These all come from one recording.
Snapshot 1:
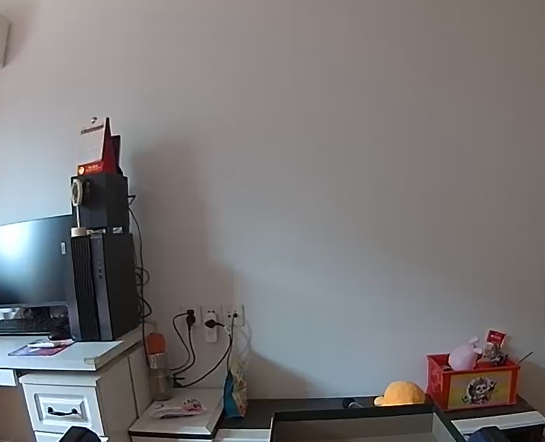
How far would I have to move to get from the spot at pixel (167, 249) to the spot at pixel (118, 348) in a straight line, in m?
About 0.49 meters
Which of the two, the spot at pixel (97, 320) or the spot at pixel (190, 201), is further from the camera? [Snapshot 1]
The spot at pixel (190, 201)
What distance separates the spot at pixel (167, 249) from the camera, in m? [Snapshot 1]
About 1.71 meters
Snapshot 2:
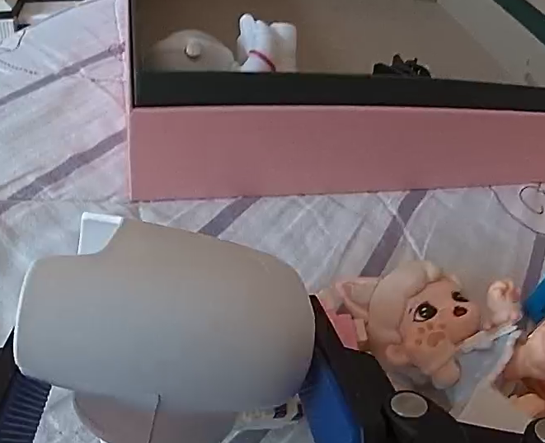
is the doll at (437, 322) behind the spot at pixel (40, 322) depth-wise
Yes
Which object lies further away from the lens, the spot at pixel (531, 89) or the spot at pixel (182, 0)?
The spot at pixel (182, 0)
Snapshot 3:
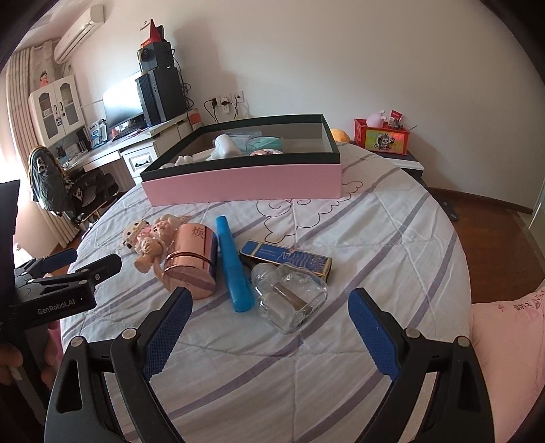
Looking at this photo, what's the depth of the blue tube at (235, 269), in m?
About 0.16 meters
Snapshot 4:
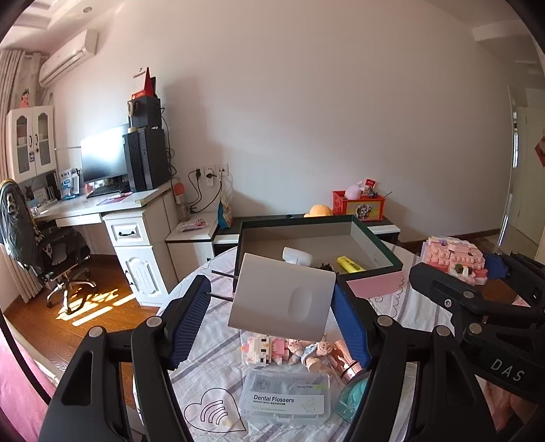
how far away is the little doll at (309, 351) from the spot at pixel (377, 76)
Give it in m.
About 1.76 meters
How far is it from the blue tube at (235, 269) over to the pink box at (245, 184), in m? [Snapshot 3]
About 0.13 meters
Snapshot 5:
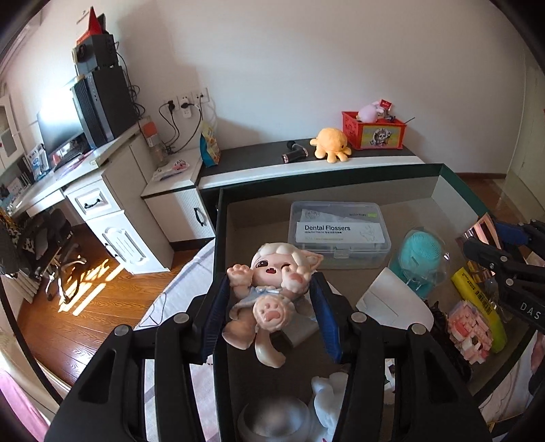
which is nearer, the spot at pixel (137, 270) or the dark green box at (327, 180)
The dark green box at (327, 180)
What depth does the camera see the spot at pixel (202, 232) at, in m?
About 1.08 meters
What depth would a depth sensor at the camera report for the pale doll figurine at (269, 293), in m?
About 0.11 meters
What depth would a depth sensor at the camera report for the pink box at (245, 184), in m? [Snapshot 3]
About 0.25 meters
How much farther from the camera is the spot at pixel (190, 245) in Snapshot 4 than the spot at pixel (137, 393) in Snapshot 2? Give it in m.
1.11 meters
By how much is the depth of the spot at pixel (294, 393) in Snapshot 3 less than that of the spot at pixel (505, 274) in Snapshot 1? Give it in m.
1.50 meters
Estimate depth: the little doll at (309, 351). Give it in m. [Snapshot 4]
About 0.21 meters
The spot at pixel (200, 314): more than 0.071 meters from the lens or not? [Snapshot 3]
Yes
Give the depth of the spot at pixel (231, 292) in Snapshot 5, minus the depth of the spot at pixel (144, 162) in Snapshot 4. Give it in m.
-0.94 meters
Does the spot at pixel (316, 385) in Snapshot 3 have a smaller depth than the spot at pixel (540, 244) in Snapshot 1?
Yes
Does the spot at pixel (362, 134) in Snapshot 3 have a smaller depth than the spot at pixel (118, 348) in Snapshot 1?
Yes
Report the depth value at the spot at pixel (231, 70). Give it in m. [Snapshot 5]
About 0.85 meters
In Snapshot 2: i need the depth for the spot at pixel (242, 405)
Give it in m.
About 0.09 meters
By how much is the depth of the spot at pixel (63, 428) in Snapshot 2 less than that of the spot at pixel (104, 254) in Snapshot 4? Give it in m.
1.54 meters
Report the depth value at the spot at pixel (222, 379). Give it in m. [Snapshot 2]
About 0.09 meters
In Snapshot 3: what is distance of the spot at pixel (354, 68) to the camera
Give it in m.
About 0.92 meters
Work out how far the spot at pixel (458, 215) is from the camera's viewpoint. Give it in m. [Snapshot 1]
About 1.64 meters
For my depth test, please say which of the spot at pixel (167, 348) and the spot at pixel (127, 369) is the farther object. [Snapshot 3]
The spot at pixel (167, 348)
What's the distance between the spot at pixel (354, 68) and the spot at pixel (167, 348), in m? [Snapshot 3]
About 1.49 meters
